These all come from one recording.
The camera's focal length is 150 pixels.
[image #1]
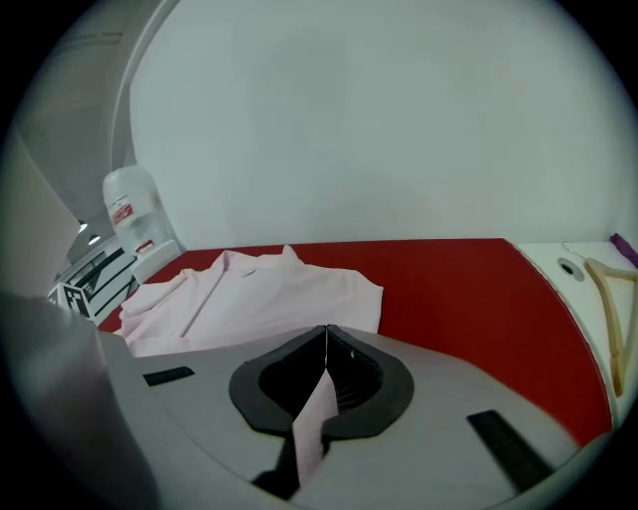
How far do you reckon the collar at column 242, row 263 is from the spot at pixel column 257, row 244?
12 cm
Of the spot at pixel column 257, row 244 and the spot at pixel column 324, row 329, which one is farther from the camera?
The spot at pixel column 257, row 244
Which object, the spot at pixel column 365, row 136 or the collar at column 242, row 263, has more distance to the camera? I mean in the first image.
The collar at column 242, row 263
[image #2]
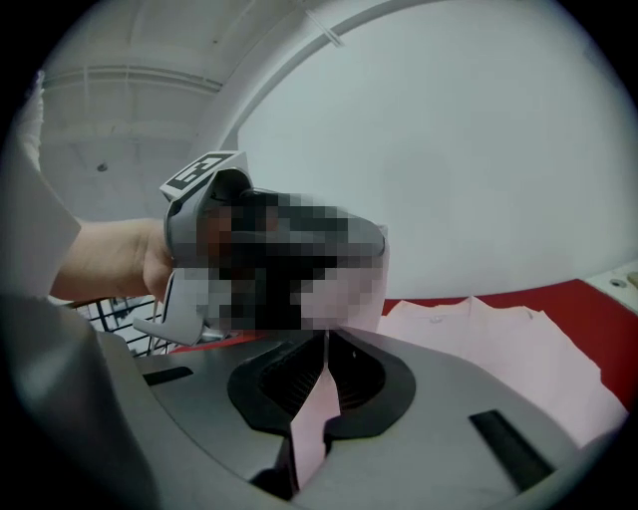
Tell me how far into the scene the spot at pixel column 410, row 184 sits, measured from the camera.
40 cm
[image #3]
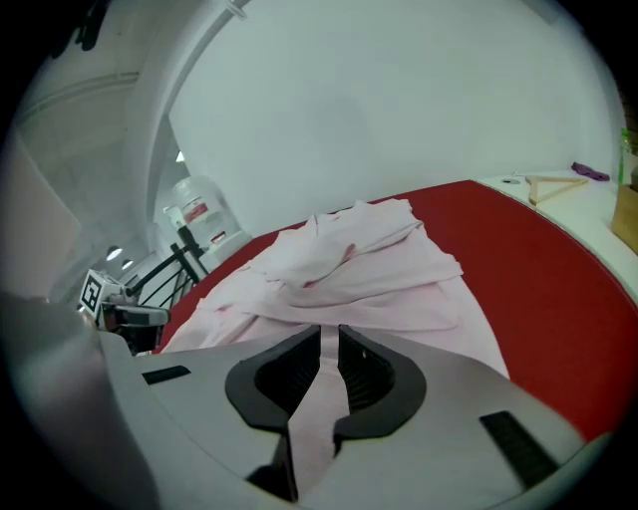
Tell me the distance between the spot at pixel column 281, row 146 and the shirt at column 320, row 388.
79 cm
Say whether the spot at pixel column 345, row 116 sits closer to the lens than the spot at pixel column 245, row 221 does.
Yep
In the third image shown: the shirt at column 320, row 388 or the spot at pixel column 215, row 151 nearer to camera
The shirt at column 320, row 388
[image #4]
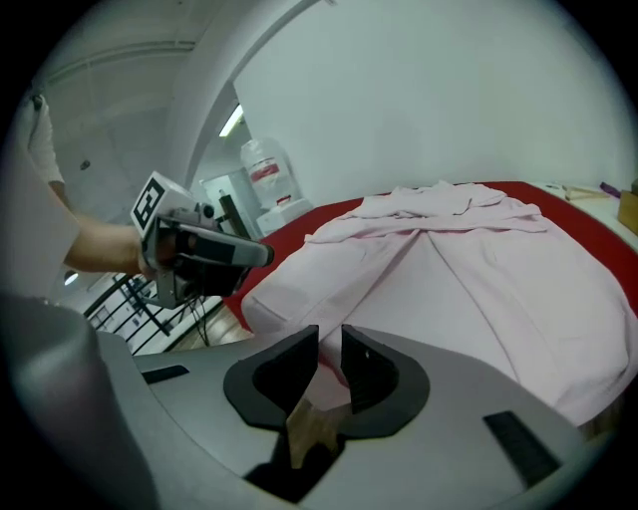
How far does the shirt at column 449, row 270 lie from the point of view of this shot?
16 cm
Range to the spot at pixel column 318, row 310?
18 cm
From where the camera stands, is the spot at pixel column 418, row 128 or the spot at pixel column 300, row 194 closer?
The spot at pixel column 418, row 128
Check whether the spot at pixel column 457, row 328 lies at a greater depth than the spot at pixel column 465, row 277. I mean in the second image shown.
Nope
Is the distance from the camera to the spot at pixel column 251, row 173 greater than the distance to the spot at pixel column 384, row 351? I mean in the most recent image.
Yep
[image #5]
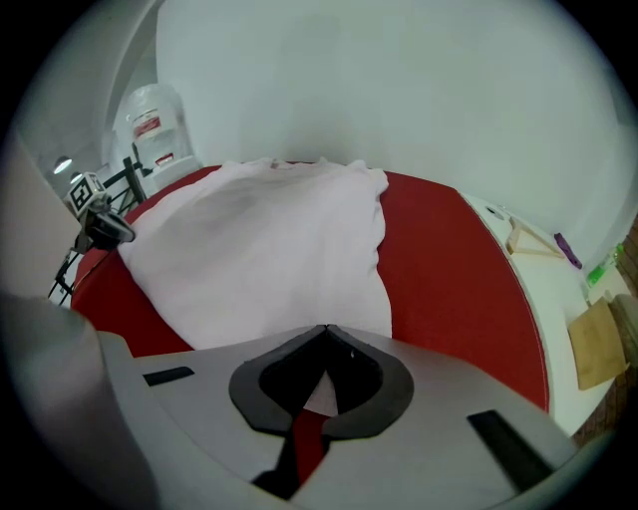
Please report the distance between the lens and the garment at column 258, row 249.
16 cm
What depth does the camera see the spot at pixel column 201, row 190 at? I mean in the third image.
72 cm
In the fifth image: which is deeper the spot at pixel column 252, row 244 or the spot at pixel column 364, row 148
The spot at pixel column 364, row 148
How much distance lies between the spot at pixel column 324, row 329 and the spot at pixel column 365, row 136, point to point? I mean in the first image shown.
28 cm
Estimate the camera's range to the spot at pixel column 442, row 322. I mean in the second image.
28 cm
